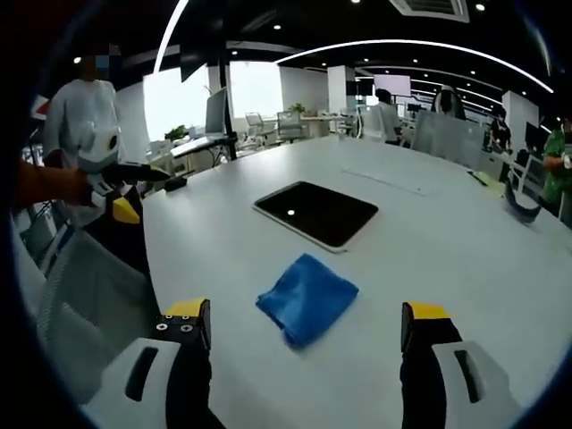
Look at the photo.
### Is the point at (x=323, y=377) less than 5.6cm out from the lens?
no

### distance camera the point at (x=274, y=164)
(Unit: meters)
The depth is 0.683m.

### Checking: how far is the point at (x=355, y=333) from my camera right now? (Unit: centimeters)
16.7cm from the camera.

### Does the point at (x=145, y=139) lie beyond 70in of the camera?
yes

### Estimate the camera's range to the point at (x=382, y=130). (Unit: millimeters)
I'd say 1830mm.

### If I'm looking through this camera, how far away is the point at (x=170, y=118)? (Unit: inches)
Roughly 125.7in.

